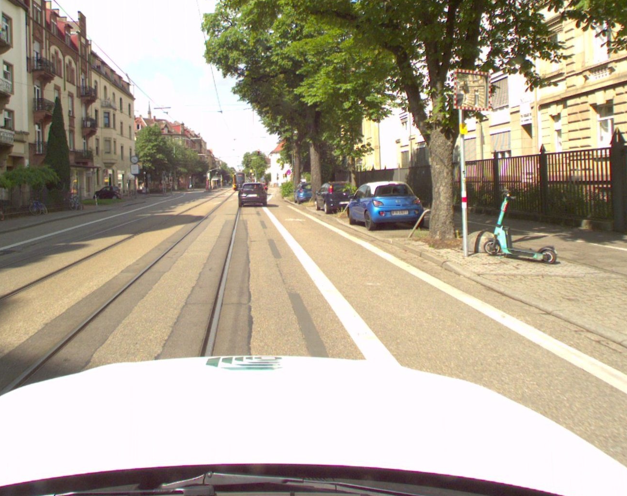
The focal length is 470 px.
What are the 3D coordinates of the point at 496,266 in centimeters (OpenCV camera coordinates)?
(297, 25, 862)

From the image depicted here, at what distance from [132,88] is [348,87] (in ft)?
204

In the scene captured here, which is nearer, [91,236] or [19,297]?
[19,297]

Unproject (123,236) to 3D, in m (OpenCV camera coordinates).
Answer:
(-5.70, -0.30, 13.30)

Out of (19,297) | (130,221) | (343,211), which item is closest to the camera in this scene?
(19,297)

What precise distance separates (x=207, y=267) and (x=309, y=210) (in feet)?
58.5

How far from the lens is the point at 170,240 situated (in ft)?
40.4

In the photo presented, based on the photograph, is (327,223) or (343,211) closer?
(327,223)

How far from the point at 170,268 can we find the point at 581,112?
65.8ft

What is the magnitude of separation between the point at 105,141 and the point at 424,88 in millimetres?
51294

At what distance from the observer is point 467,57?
1035 centimetres

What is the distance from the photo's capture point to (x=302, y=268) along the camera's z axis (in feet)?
27.0

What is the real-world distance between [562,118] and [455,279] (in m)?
18.9

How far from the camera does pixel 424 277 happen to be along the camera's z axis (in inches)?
310

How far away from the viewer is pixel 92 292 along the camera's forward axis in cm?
640

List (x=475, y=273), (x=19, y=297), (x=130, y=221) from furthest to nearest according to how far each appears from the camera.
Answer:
(x=130, y=221)
(x=475, y=273)
(x=19, y=297)

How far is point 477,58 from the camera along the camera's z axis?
34.9ft

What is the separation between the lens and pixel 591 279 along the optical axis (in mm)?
7617

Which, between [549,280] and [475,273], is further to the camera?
[475,273]

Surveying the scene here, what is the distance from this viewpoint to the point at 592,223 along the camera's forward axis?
502 inches

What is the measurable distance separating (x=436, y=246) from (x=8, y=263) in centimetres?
878

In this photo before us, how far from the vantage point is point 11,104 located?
1207 inches

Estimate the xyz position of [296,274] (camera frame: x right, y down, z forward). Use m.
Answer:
(-0.34, 0.40, 7.88)
